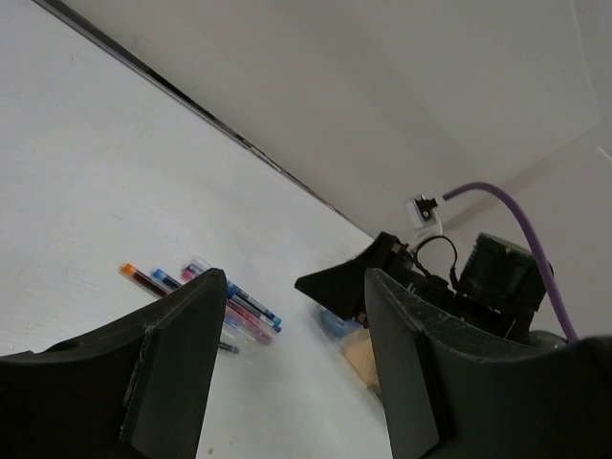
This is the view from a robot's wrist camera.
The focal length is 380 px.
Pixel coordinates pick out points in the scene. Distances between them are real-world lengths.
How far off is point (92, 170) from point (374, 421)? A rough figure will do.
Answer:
0.50 meters.
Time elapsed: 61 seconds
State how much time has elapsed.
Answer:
61 seconds have elapsed.
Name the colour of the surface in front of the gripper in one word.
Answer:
White
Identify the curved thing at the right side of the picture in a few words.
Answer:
A purple cable or tube
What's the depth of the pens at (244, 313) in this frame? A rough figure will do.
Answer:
0.45 meters.
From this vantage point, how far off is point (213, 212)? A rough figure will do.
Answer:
0.52 meters.
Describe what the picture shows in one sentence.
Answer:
A dark gripper reaches over a white surface where several colourful pens lie side by side, with black equipment and a purple cable to the right.
